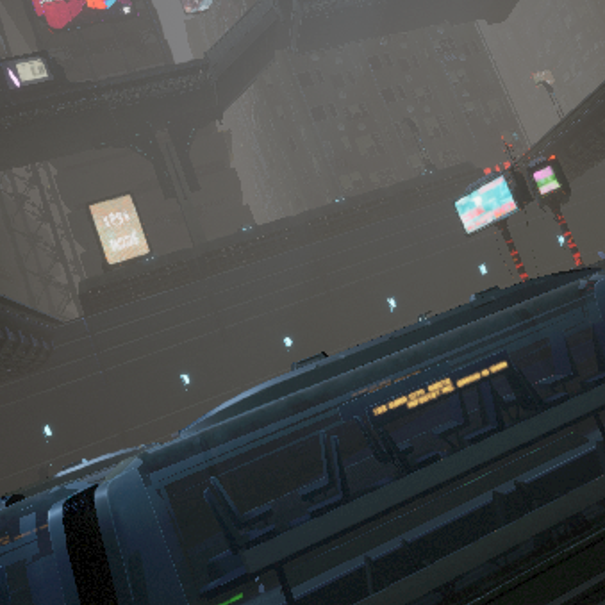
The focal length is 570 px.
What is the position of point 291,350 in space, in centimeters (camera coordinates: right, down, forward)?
(-37, 251, 3112)

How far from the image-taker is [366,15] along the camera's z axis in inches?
1467

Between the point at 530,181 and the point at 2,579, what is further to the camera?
the point at 530,181

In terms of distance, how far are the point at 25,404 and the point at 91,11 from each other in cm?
2915

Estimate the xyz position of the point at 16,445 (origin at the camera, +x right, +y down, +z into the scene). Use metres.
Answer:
(-13.16, 6.62, 29.43)

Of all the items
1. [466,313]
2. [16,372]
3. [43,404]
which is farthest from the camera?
[43,404]

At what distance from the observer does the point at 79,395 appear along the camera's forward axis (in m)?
29.8

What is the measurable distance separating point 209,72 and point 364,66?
16.2 m

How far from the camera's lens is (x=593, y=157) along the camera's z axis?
27190 mm

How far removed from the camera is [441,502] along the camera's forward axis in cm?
871

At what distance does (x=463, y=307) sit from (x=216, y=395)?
24.2 metres

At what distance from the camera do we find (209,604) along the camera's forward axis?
480 inches

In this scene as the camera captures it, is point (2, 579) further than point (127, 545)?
Yes

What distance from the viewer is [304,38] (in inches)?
1488

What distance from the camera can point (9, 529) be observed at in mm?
14426

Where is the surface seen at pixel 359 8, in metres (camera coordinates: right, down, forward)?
(3.87, -19.30, 36.23)

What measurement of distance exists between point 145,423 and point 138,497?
904 inches

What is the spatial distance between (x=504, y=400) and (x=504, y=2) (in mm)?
41060

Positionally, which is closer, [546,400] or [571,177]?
[546,400]

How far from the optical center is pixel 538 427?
6.77 metres

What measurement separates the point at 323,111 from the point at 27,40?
113 feet

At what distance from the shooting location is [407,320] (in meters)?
32.1

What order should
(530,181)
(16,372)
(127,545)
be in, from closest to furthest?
(127,545) → (530,181) → (16,372)
